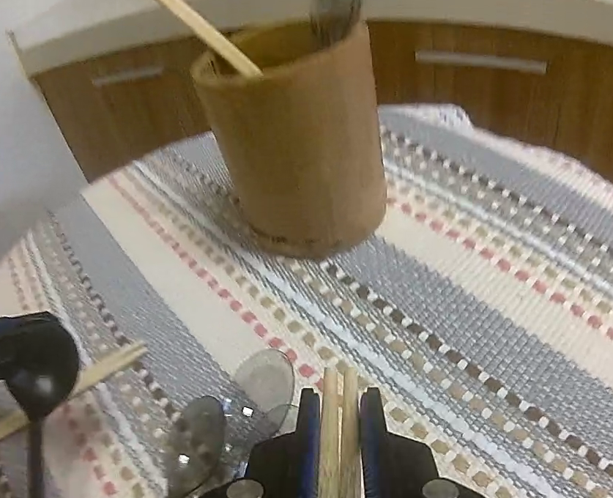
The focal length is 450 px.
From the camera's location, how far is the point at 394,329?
0.238 metres

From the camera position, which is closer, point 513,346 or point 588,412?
point 588,412

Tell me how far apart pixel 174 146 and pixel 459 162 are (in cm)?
26.1

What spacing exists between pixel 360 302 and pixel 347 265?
3.0 centimetres

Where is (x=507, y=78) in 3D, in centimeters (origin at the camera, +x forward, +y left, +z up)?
(44.3, -21.8, 19.6)

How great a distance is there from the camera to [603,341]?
0.670 ft

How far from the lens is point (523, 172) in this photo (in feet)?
0.987

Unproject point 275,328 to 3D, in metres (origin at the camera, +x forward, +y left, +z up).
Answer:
(0.254, 0.018, -0.045)

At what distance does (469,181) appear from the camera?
305 mm

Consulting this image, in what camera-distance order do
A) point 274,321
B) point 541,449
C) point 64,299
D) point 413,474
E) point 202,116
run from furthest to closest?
point 202,116 → point 64,299 → point 274,321 → point 541,449 → point 413,474

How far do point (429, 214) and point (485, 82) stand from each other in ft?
0.865

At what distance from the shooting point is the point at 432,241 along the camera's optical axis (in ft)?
0.904

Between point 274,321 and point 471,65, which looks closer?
point 274,321

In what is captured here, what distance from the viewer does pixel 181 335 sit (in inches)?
10.38

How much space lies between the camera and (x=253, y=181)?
24.9cm

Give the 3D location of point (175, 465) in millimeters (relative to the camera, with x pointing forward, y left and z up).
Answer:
(207, 70, -109)

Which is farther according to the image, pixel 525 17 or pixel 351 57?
pixel 525 17

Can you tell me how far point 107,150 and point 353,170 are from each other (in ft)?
2.081

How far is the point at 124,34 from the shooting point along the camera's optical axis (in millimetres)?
538

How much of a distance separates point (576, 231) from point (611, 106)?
27.8 centimetres

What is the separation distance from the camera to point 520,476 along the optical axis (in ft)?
0.558

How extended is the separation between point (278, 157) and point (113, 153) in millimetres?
621

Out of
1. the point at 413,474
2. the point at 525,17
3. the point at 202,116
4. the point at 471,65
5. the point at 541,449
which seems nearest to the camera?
the point at 413,474
